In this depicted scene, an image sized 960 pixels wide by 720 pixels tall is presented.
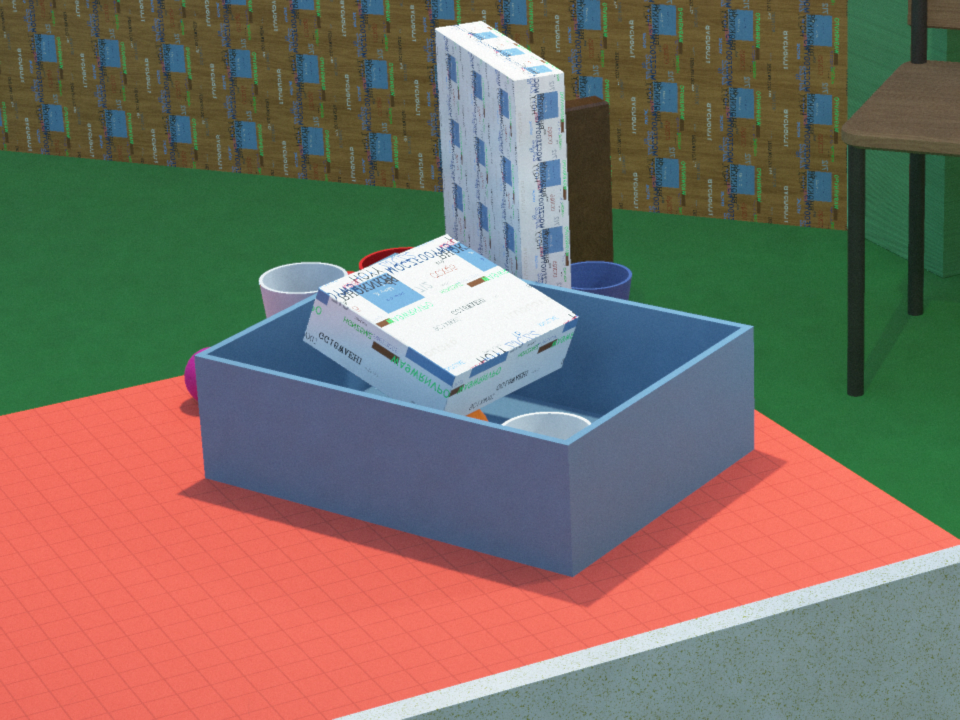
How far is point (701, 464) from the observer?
254.2cm

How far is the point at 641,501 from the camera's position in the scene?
2.466 m

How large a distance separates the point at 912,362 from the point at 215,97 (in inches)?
68.87

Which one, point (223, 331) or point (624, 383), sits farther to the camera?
point (223, 331)

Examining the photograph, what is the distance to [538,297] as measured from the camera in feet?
8.643

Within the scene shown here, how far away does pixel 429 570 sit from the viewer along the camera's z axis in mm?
2418

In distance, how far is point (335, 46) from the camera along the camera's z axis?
5.785 metres

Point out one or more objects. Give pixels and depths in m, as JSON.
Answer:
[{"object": "box", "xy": [504, 152], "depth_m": 2.708}]

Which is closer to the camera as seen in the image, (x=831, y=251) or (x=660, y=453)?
(x=660, y=453)

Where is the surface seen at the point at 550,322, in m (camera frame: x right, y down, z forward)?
(0.064, -0.034, 2.601)

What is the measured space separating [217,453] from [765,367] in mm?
2404

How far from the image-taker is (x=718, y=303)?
16.967 feet

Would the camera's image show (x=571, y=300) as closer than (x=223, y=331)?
Yes

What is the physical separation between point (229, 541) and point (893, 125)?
7.681ft

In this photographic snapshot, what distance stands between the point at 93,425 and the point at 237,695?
57.2cm

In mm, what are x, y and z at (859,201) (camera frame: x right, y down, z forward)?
(609, -254, 4623)

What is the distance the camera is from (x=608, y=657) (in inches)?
65.98

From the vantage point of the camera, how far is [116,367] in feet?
16.455
